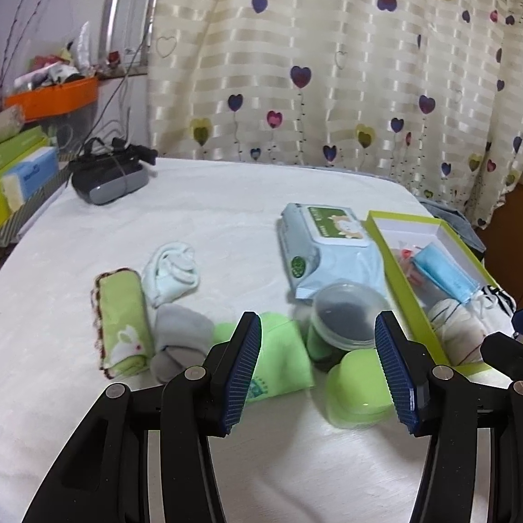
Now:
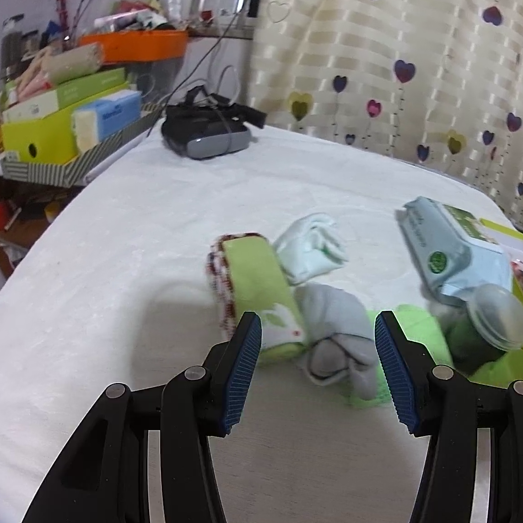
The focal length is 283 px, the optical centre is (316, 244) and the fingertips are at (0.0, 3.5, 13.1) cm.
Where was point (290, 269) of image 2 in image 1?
[148, 295]
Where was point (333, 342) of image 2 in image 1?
[165, 353]
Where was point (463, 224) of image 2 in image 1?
[320, 225]
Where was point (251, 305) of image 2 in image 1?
[112, 328]
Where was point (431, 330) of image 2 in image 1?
[287, 334]
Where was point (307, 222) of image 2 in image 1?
[158, 252]
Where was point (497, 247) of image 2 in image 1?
[359, 241]
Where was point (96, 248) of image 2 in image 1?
[24, 297]
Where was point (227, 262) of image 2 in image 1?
[99, 296]
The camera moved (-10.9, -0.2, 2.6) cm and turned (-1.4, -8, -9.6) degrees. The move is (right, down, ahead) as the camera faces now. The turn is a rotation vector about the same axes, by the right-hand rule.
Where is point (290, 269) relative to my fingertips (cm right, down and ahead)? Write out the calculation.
In image 1: (148, 295)
Lens distortion: too large to triangulate
Depth ≈ 22.3 cm
Right of the camera = (x - centre x) × depth / focal length = (290 - 316) × 22.3 / 283 = -2.0 cm
Down from the camera = (y - centre y) × depth / focal length = (269 - 244) × 22.3 / 283 = 2.0 cm
From the fingertips = (right, down, depth) - fingertips = (-2.0, 2.0, 22.3) - (0.0, 3.5, 13.1) = (-2.0, -1.5, 9.2) cm
Would closing now pinch that exact spot? no
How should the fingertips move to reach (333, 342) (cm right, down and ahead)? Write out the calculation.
In image 1: (165, 353)
Lens distortion: too large to triangulate
Depth ≈ 16.9 cm
Right of the camera ≈ 1.1 cm
Down from the camera ≈ 6.1 cm
From the fingertips = (right, down, depth) - fingertips = (1.1, 6.1, 16.9) - (0.0, 3.5, 13.1) = (1.1, 2.6, 3.8) cm
Would closing now pinch that exact spot? no
